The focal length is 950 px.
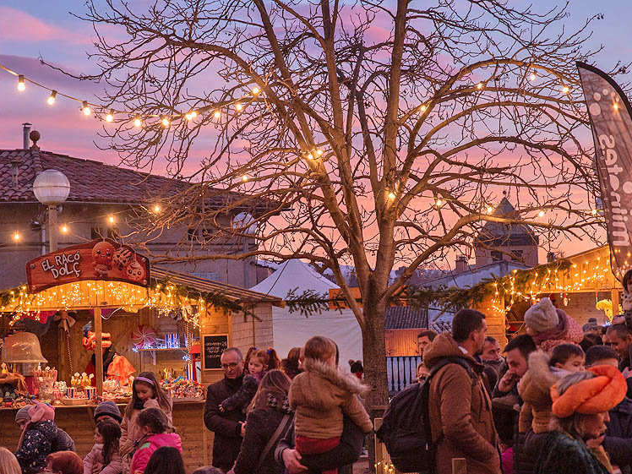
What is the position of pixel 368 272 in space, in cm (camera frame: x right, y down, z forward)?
(70, 47, 1259)

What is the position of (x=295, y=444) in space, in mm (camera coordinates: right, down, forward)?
(-123, 1230, 5648)

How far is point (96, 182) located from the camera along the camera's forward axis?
2523 cm

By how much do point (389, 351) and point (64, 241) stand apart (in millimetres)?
10572

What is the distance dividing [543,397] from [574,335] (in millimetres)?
1503

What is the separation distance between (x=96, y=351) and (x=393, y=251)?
453 centimetres

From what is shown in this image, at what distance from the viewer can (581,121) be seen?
11817mm

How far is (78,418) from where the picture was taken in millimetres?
13379

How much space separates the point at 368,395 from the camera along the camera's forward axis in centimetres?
1257

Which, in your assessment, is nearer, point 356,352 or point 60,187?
point 60,187

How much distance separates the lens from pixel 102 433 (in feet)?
24.3

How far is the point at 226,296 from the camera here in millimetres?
13394

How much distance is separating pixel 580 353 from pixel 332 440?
1607mm

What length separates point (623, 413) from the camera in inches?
190

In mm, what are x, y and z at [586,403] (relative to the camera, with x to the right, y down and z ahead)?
(1056, 649, 3713)

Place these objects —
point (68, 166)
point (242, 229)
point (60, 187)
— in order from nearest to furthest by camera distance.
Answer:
point (242, 229) < point (60, 187) < point (68, 166)

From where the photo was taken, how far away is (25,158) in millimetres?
25753

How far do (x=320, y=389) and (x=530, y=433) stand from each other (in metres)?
1.38

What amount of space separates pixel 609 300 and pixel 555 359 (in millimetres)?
13338

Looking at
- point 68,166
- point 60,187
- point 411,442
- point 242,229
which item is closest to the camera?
point 411,442

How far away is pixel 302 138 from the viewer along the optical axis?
39.9ft

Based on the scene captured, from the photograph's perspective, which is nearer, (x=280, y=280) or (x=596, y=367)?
(x=596, y=367)

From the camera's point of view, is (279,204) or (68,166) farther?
(68,166)
